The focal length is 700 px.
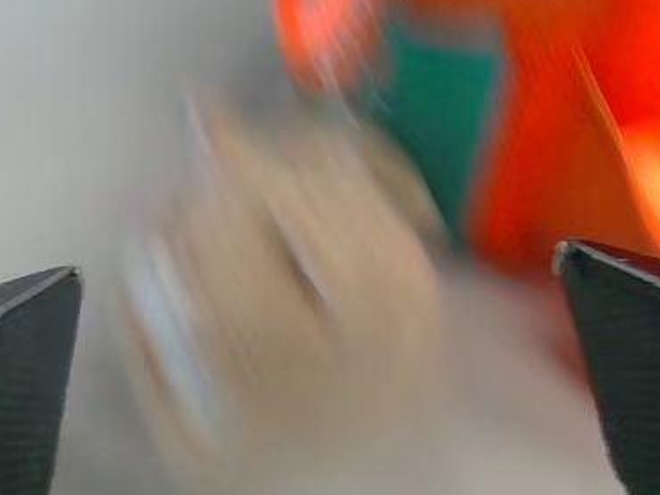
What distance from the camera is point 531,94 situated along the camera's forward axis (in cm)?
15.0

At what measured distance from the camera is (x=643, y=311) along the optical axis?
85mm

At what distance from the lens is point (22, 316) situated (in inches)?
3.03

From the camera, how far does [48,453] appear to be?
8.4 cm

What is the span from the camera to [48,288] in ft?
0.284
